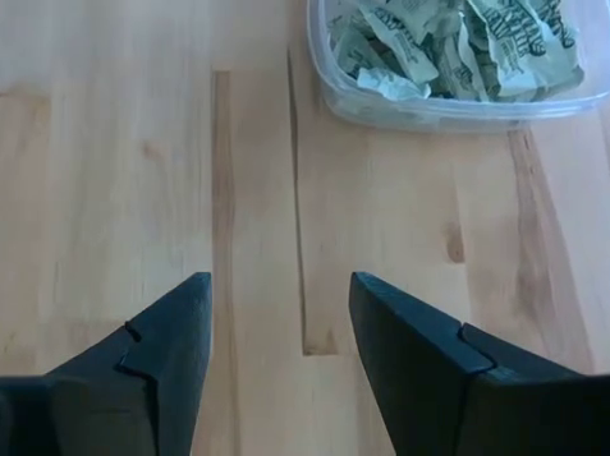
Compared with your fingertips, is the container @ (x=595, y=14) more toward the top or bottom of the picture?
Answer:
top
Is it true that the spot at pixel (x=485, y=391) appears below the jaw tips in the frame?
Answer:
yes
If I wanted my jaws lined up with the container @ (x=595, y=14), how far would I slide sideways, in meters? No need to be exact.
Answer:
0.19 m to the right
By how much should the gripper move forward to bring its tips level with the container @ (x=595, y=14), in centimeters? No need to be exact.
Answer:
18 cm
